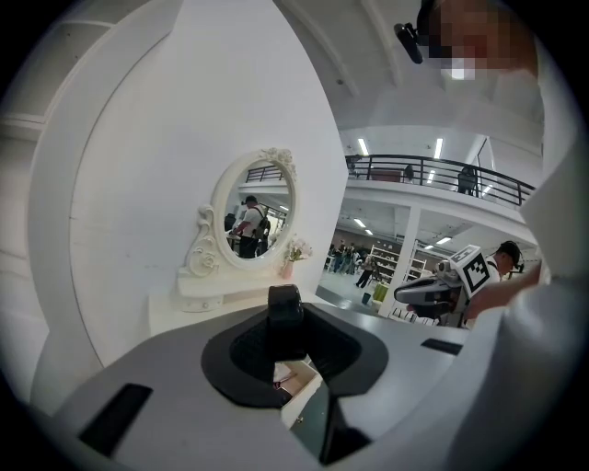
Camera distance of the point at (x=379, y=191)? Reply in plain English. The estimated depth of the point at (x=379, y=191) from the camera is 2.90 meters.
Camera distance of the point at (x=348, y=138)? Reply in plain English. The estimated depth of the point at (x=348, y=138) from the camera is 3.88 meters.
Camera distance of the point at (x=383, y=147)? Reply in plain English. The estimated depth of the point at (x=383, y=147) from the camera is 3.49 meters.
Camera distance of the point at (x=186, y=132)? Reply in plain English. The estimated depth of the point at (x=186, y=132) from the camera is 0.39 meters.
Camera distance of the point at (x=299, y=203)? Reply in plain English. The estimated depth of the point at (x=299, y=203) from the camera is 0.92 meters.
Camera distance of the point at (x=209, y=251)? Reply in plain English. The estimated depth of the point at (x=209, y=251) from the camera is 0.56 meters.
